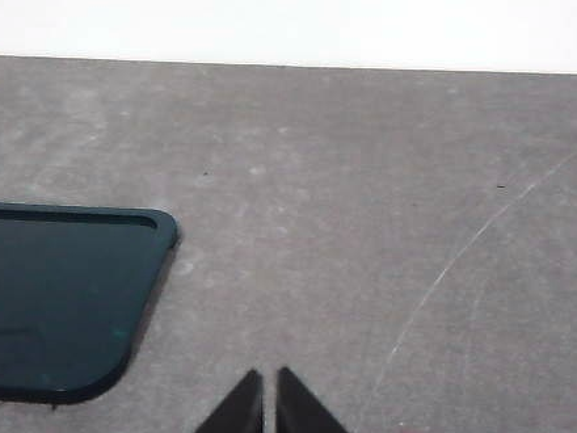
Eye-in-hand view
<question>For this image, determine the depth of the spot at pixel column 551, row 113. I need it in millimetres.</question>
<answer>585 millimetres</answer>
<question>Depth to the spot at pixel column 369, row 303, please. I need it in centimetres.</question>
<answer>32.7 centimetres</answer>
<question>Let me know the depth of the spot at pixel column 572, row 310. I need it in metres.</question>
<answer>0.328 metres</answer>
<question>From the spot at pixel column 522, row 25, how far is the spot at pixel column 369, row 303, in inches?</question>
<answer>18.2 inches</answer>
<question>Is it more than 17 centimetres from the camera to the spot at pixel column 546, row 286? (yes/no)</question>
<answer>yes</answer>
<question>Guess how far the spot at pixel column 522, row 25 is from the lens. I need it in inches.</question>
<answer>25.9 inches</answer>
